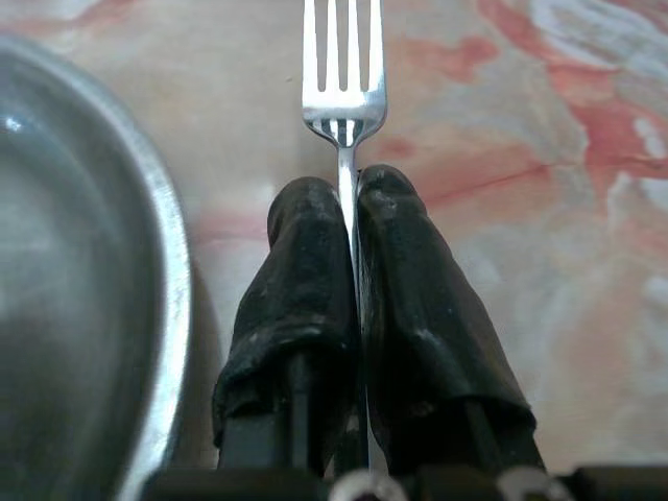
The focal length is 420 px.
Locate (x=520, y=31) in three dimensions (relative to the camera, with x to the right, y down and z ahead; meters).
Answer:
(0.095, -0.106, 0.206)

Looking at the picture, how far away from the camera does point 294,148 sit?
14.1 cm

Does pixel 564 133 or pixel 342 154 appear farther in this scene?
pixel 564 133

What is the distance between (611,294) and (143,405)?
136 millimetres

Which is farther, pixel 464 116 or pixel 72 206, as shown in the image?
pixel 464 116

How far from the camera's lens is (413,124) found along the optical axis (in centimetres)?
15.6

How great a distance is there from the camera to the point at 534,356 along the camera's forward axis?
0.387 feet

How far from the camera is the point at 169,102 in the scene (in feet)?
0.48

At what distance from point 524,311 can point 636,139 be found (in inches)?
4.33

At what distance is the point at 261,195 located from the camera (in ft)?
0.42

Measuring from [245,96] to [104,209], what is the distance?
71mm

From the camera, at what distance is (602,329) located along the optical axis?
0.12 meters

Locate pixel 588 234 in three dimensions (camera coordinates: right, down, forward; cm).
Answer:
(9.0, -0.4, 14.4)

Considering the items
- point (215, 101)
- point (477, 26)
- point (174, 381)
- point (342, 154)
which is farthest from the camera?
point (477, 26)

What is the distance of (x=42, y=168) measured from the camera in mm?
115

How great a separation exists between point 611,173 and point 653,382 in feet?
0.27

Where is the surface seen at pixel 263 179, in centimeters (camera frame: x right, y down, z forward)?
(-2.1, -2.1, 13.3)

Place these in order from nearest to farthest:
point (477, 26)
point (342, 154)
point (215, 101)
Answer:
1. point (342, 154)
2. point (215, 101)
3. point (477, 26)

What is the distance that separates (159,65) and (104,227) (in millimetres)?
82

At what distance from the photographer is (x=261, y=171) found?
13.5 cm

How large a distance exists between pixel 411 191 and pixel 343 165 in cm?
3.2

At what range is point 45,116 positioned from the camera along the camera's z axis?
11.1 centimetres

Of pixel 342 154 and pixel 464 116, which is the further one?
pixel 464 116
